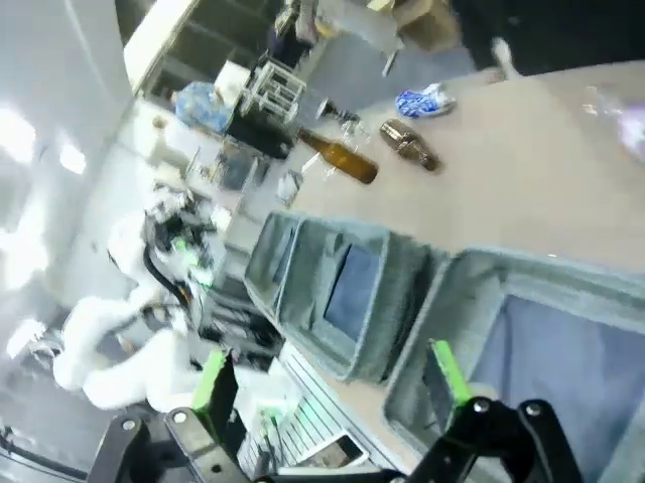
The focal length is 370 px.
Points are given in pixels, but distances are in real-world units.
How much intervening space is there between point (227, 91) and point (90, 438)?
4.80 metres

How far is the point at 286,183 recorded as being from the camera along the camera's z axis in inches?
127.37

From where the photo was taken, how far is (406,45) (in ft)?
9.39

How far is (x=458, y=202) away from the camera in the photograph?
52.8 centimetres

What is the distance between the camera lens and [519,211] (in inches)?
16.55

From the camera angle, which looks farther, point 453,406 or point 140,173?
point 140,173

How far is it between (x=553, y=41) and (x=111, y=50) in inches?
170.48

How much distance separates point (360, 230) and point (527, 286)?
0.847 ft

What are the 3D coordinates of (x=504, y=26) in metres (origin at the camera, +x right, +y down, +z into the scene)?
(0.270, -0.331, 0.423)

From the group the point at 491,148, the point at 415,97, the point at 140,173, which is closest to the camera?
the point at 491,148

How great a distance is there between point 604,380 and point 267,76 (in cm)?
541.2

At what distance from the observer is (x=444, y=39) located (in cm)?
226.3

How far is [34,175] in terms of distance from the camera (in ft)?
8.72

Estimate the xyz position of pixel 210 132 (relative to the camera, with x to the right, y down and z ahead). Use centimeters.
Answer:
(-142.7, -146.7, 427.9)

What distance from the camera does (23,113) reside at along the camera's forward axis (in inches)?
77.70

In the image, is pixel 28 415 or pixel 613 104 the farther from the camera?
pixel 28 415

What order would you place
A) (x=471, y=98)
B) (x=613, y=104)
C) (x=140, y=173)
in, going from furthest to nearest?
(x=140, y=173) → (x=471, y=98) → (x=613, y=104)

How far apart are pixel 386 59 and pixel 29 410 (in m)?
5.24

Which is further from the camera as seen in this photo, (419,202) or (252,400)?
(252,400)

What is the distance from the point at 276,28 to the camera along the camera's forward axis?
5.24 m

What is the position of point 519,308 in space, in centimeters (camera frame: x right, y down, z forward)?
(22.3, 6.8, 36.8)

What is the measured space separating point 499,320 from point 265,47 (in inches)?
251.64

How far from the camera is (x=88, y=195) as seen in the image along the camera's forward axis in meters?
4.83
